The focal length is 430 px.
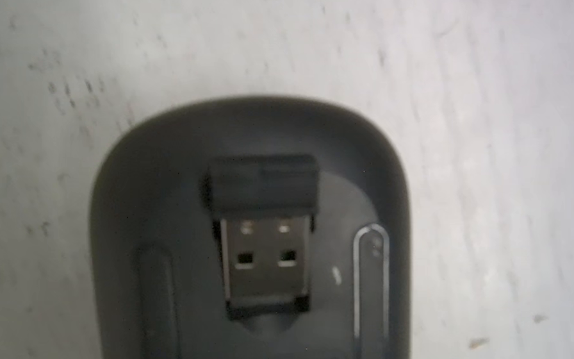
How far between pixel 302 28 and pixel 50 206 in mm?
60

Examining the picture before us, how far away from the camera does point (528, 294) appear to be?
9.0 centimetres

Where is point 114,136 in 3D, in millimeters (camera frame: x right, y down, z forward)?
(-34, -7, 87)

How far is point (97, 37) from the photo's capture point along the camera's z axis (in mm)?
87

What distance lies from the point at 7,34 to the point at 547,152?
0.108 meters

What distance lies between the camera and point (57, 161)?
87mm

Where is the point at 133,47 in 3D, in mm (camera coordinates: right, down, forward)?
(-30, -23, 87)

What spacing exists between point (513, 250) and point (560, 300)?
0.015 meters

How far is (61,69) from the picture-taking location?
0.284ft

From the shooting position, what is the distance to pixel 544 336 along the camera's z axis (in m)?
0.091

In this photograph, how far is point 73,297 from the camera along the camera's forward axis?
8.7 cm

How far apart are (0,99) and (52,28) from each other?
1.7 centimetres

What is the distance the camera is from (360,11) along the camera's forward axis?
0.088 metres

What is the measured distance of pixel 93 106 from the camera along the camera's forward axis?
8.7cm

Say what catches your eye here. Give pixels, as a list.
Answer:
- upturned mouse [148, 337]
- wireless mouse receiver [262, 229]
